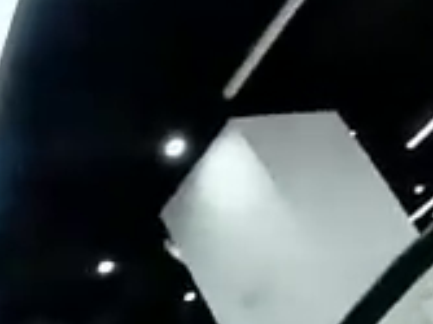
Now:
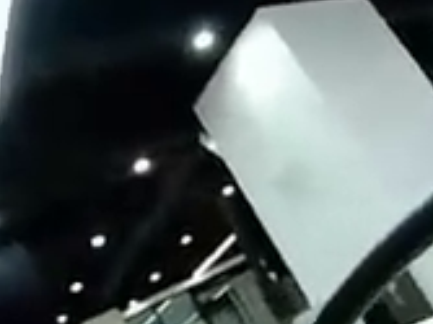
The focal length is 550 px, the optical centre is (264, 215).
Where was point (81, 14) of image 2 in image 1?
[58, 109]
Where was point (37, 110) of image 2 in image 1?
[8, 198]
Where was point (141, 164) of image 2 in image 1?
[105, 265]
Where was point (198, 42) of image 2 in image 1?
[170, 149]
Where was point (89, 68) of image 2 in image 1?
[61, 164]
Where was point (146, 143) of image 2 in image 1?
[111, 244]
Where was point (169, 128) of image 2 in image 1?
[135, 231]
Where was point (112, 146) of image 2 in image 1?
[78, 243]
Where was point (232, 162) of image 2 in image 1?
[194, 268]
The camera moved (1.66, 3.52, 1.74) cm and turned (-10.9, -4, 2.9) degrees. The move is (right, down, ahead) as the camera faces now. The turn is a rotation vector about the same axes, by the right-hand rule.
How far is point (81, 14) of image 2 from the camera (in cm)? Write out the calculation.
Match in image 1: (58, 109)
Lens distortion: too large to triangulate
Depth ≈ 286.2 cm
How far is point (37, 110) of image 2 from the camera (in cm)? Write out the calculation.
Match in image 1: (8, 198)
Lens distortion: too large to triangulate
Depth ≈ 334.9 cm
